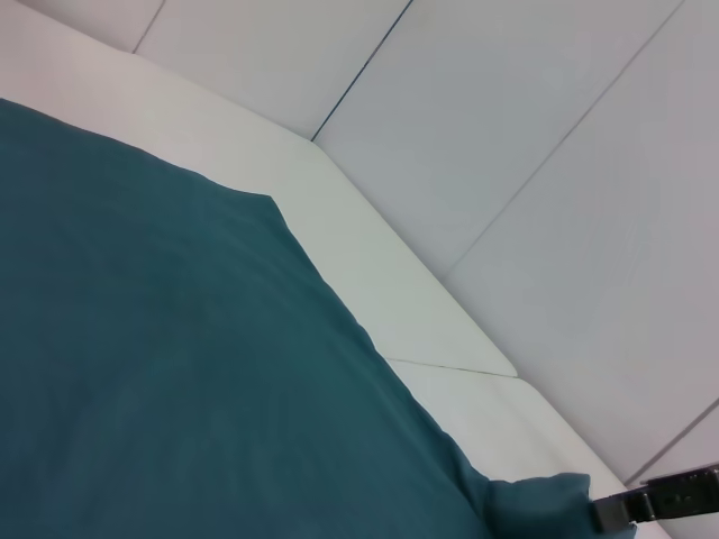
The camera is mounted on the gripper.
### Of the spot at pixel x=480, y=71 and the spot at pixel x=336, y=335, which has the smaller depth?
the spot at pixel x=336, y=335

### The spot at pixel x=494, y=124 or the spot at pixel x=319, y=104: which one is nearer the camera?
the spot at pixel x=494, y=124

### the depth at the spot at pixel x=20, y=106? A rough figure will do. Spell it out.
five hundred ninety-two millimetres

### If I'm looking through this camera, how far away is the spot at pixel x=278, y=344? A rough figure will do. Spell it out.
five hundred fifty-six millimetres

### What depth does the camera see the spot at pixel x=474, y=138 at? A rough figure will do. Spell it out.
one thousand forty-eight millimetres

